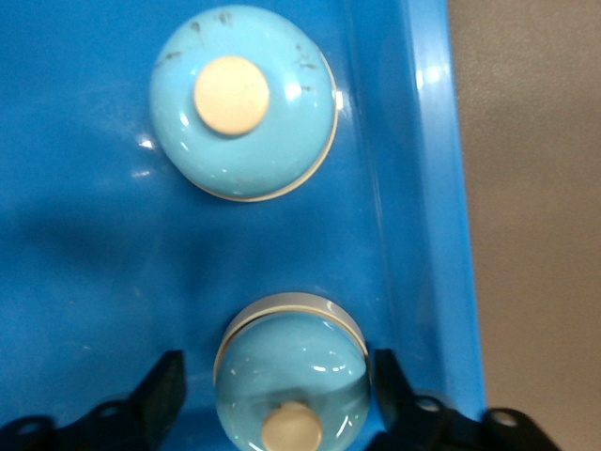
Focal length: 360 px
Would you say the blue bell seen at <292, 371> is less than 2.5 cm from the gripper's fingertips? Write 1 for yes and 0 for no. 0
